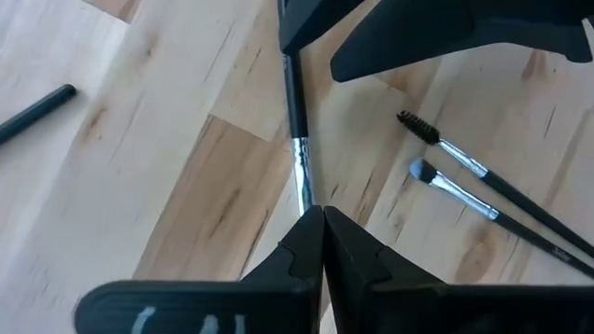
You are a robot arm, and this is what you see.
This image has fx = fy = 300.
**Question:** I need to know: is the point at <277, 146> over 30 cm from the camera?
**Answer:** no

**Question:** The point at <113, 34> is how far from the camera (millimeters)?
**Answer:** 124

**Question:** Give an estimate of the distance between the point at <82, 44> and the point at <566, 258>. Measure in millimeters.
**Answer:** 257

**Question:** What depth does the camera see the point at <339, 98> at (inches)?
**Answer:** 5.5

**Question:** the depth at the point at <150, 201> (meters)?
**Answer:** 0.129

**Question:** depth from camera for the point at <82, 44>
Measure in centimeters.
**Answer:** 12.2

